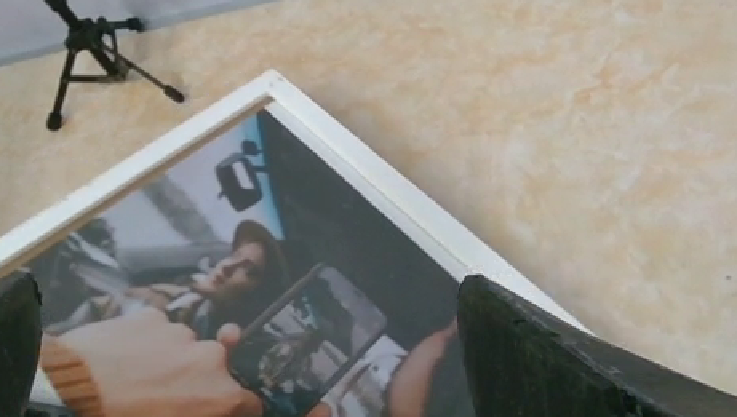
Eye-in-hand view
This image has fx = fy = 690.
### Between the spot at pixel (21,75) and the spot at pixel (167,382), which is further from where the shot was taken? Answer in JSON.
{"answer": "spot at pixel (21,75)"}

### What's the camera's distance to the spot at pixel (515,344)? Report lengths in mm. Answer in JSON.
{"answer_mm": 121}

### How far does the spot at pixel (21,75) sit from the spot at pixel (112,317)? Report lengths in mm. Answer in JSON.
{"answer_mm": 473}

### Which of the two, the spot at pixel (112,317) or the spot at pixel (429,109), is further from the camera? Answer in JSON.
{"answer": "spot at pixel (429,109)"}

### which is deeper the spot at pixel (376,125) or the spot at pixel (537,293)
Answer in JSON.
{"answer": "spot at pixel (376,125)"}

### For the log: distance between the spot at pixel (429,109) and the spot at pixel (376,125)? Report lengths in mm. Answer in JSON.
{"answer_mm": 48}

